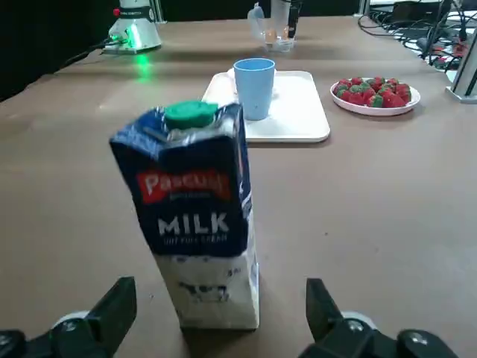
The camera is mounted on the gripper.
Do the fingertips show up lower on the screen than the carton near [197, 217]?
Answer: Yes.
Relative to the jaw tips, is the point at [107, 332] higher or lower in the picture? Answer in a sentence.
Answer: The point at [107, 332] is lower in the picture.
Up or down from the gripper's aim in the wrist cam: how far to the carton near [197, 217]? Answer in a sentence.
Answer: In the wrist camera image, the vertical offset of the carton near [197, 217] from the gripper's pointing line is 3.0 centimetres up.
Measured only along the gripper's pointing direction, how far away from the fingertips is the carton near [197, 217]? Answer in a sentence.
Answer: The fingertips would draw level with the carton near [197, 217] after a forward move of 2.2 centimetres.
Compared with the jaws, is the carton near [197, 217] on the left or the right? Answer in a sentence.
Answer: Aligning the TCP with the carton near [197, 217] requires a shift to the left.
